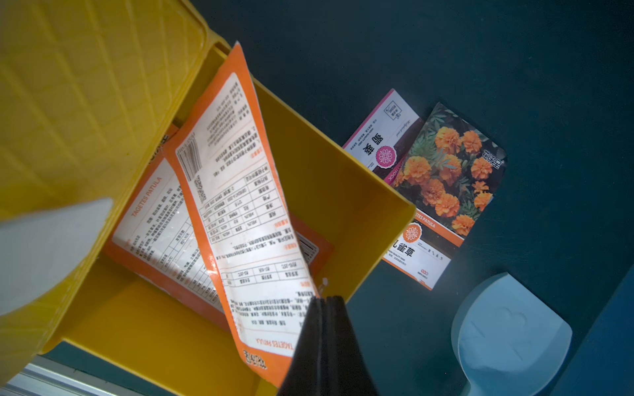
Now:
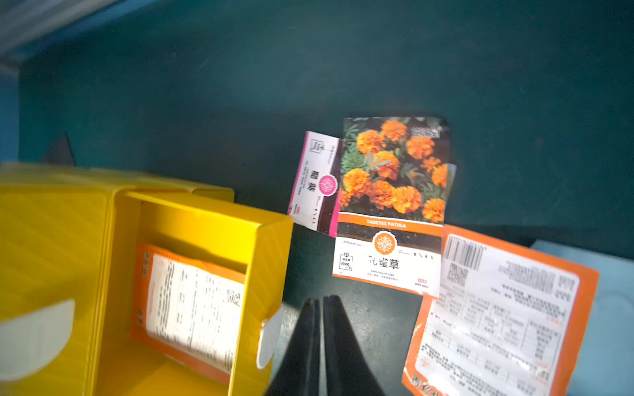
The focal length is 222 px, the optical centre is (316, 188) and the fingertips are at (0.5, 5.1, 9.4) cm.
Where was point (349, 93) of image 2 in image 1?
[452, 79]
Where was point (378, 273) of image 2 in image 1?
[393, 254]
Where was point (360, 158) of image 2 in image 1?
[432, 150]
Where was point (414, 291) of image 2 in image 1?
[414, 277]
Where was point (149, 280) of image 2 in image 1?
[153, 171]
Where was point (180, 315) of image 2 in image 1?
[185, 234]
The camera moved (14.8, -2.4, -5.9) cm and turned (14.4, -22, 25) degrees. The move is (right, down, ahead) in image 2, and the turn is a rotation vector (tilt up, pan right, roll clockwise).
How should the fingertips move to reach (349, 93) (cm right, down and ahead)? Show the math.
Same point in image 1: (452, 79)
Lens distortion: small
With the camera's turn undone = (452, 79) rotated by (-14.4, 22, -25) degrees = (508, 46)
Parallax in x = 508 - 349 = 159 px
Pixels from centre = 508 - 316 = 192 px
Depth = (focal length × move right - pixels from centre × move ahead) / parallax = (222 × 14.8 - 192 × (-5.9)) / 159 = (3285.6 - (-1132.8)) / 159 = 4418.4 / 159 = 27.8 cm
Right of the camera ≈ 4.1 cm
Down from the camera ≈ -11.0 cm
From the fingertips = (right, down, depth) - fingertips = (4.1, -11.0, 27.8) - (0.5, 5.1, 9.4) = (3.6, -16.1, 18.4) cm
Between the fingers? no
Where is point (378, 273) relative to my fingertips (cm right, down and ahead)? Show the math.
Same point in image 1: (393, 254)
Lens distortion: small
With the camera's turn undone = (393, 254) rotated by (-14.4, 22, -25) degrees = (573, 270)
Parallax in x = 573 - 378 = 195 px
Pixels from centre = 573 - 316 = 257 px
Depth = (focal length × move right - pixels from centre × move ahead) / parallax = (222 × 14.8 - 257 × (-5.9)) / 195 = (3285.6 - (-1516.3)) / 195 = 4801.9 / 195 = 24.6 cm
Right of the camera ≈ 6.9 cm
Down from the camera ≈ 8.8 cm
From the fingertips = (right, down, depth) - fingertips = (6.9, 8.8, 24.6) - (0.5, 5.1, 9.4) = (6.4, 3.7, 15.2) cm
Between the fingers? no
